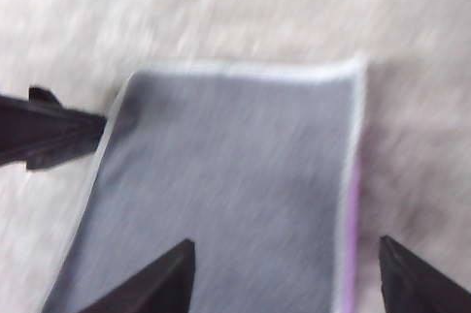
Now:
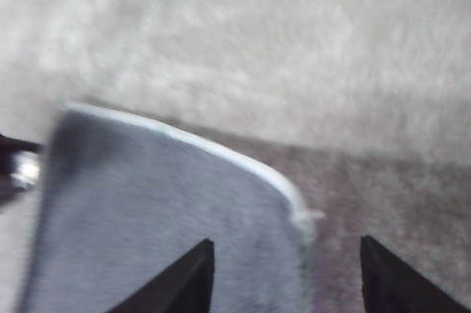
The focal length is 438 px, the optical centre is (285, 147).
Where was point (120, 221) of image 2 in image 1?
[181, 146]
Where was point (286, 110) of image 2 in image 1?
[325, 43]
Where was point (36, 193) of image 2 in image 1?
[99, 143]
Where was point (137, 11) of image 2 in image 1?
out of view
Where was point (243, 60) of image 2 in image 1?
[289, 13]
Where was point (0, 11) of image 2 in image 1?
[60, 2]
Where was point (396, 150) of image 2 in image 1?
[409, 56]
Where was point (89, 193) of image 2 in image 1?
[151, 130]
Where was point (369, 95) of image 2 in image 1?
[389, 23]
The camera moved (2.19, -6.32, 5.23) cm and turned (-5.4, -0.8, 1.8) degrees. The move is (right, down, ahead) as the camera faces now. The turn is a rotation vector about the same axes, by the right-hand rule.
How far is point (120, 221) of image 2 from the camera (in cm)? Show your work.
Same point in image 1: (181, 146)
Lens distortion: small
Corrected for the turn = (181, 146) rotated by (5.4, 0.8, -1.8) degrees = (186, 108)
Shift in y = 108 - 221 = -113 px
Pixels from centre = 108 - 147 = -39 px
Depth = (focal length × move down - pixels from centre × move ahead) / shift = (438 × (-6.32) - (-39) × 5.23) / (-113) = (-2768.16 - (-203.97)) / (-113) = -2564.19 / (-113) = 22.7 cm
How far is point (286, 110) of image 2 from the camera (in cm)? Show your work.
Same point in image 1: (325, 43)
Lens distortion: small
Corrected for the turn = (325, 43) rotated by (5.4, 0.8, -1.8) degrees = (328, -3)
Shift in y = -3 - 110 = -113 px
Pixels from centre = -3 - 147 = -150 px
Depth = (focal length × move down - pixels from centre × move ahead) / shift = (438 × (-6.32) - (-150) × 5.23) / (-113) = (-2768.16 - (-784.5)) / (-113) = -1983.66 / (-113) = 17.6 cm
